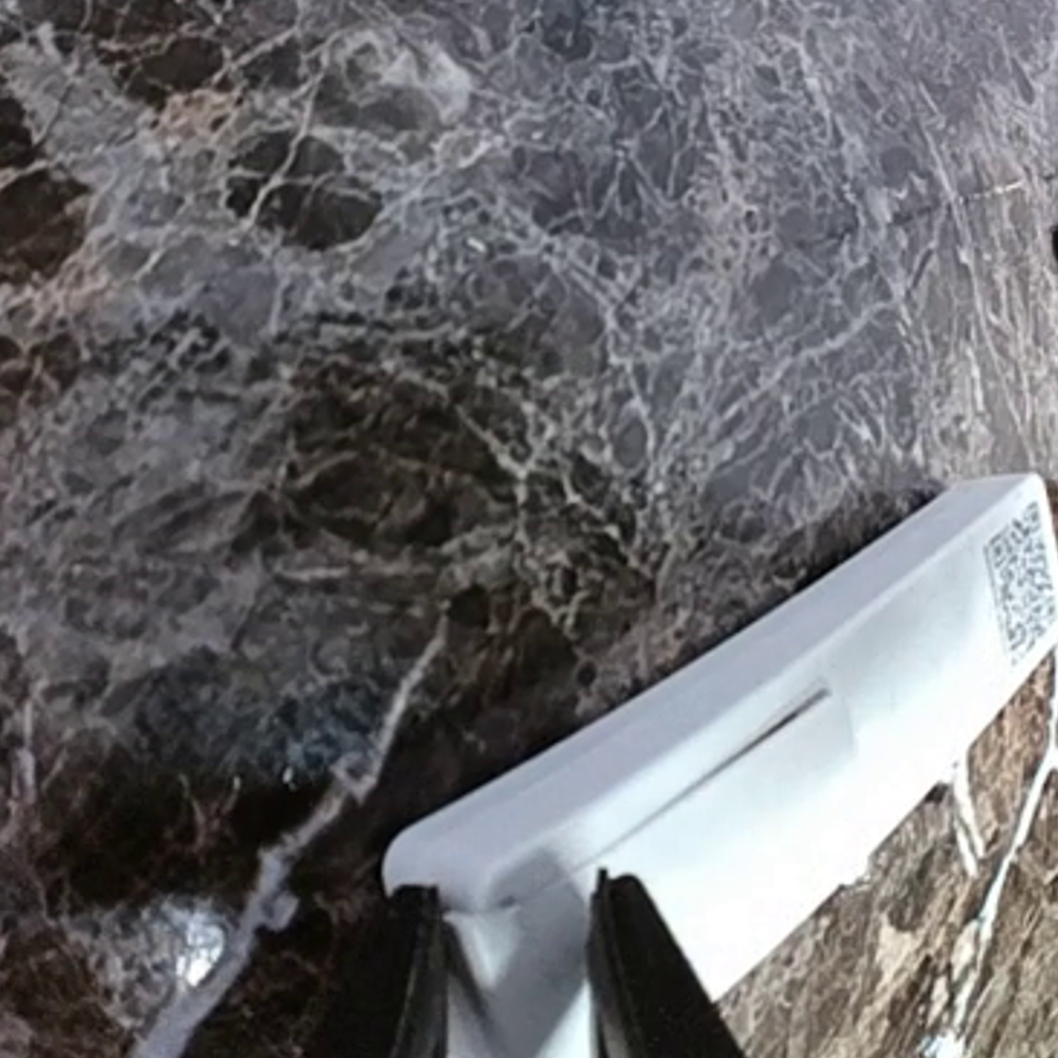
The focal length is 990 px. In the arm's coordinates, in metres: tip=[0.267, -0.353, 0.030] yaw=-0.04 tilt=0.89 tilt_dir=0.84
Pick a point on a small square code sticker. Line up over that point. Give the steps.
Small square code sticker: at (1021, 576)
Going straight down, the gripper lands at: (519, 919)
Gap right in the image: about 0.115 m
Gap up in the image: about 0.035 m
Image right, in the arm's axes = (cos(yaw), sin(yaw)) = (cos(-0.04), sin(-0.04)) = (0.999, -0.040)
Image up, in the arm's axes = (-sin(yaw), cos(yaw)) = (0.040, 0.999)
Move = gap right * image right + gap up * image up = 0.115 * (0.999, -0.040) + 0.035 * (0.040, 0.999) = (0.116, 0.030) m
New position = tip + move = (0.267, -0.353) + (0.116, 0.030) = (0.383, -0.323) m
Distance to move = sqrt(0.116^2 + 0.030^2) = 0.120 m
Lined up before moving (within 0.02 m)? 0.120 >= 0.02, so no
